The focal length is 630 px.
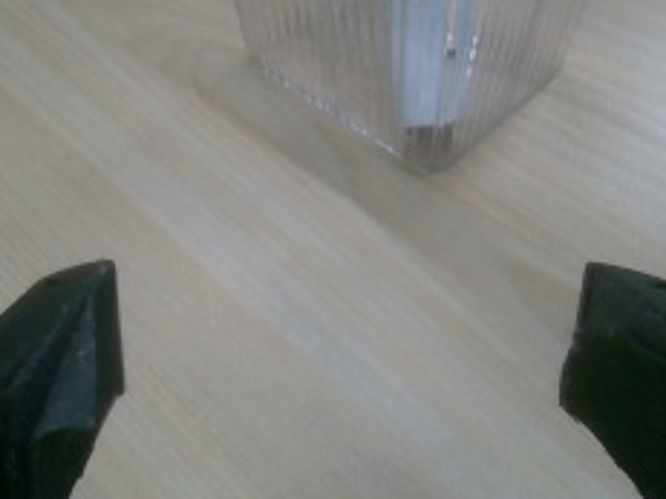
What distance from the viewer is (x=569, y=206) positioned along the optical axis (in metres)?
0.207

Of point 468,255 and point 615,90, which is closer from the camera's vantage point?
point 468,255

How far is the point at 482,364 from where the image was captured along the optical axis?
0.177m

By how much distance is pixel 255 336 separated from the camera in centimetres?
18.3

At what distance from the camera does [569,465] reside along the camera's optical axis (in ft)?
0.528

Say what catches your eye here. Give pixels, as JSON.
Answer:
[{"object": "clear cup", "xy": [482, 7]}]

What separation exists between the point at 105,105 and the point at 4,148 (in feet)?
0.136

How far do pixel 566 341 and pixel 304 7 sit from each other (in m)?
0.130

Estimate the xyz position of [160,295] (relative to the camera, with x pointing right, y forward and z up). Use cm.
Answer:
(-5.4, 19.2, -1.4)

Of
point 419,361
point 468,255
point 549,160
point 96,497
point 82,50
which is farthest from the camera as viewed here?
point 82,50

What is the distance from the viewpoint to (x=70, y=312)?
7.8 cm

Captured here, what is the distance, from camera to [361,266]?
19.6 centimetres

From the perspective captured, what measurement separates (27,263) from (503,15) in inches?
6.51

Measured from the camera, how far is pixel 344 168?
0.719 ft

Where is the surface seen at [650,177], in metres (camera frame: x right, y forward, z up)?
(0.103, 0.213, 0.024)

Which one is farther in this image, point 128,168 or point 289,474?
point 128,168

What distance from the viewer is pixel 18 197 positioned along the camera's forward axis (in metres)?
0.216

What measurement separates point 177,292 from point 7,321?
119 mm
